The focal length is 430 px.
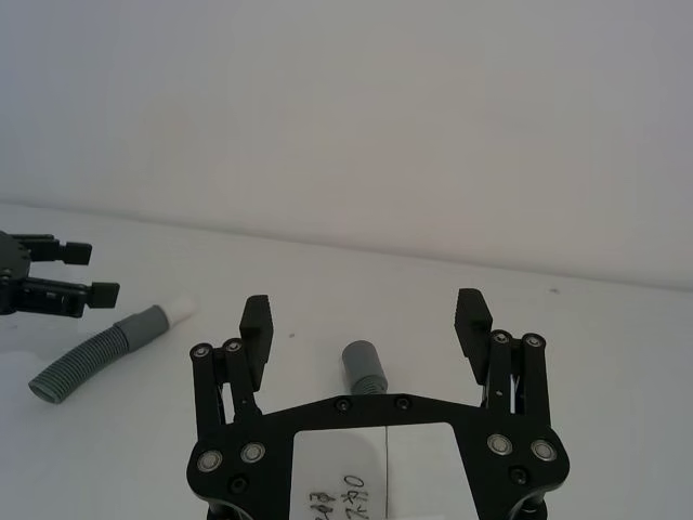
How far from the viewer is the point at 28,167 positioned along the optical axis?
19.94 inches

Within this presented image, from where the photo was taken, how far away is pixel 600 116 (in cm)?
37.6

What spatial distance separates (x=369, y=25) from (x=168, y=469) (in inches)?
14.68

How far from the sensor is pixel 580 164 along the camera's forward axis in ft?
1.321

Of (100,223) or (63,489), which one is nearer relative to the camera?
(63,489)

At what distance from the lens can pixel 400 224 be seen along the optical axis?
0.471 meters

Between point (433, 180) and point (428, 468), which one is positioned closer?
point (428, 468)

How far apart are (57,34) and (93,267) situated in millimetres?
232

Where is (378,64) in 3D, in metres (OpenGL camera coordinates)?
(0.027, 0.176, -0.382)

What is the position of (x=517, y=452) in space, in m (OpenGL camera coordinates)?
(0.042, -0.048, -0.105)

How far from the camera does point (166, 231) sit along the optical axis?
1.639 feet

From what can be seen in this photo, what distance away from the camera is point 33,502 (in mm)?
245

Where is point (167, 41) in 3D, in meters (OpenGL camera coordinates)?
(-0.173, 0.208, -0.402)

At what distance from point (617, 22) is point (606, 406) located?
0.302 meters

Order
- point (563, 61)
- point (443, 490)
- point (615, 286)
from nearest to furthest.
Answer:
1. point (443, 490)
2. point (563, 61)
3. point (615, 286)

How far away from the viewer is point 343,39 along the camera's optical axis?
37.5 cm

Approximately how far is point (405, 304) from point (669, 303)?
0.892ft

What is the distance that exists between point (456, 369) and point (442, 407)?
0.239m

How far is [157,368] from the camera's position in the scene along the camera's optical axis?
0.329m

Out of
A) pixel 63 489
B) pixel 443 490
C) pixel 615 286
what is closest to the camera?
pixel 443 490

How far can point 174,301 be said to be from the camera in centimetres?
37.5

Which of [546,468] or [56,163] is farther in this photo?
[56,163]

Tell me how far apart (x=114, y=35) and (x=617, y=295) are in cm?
56.5
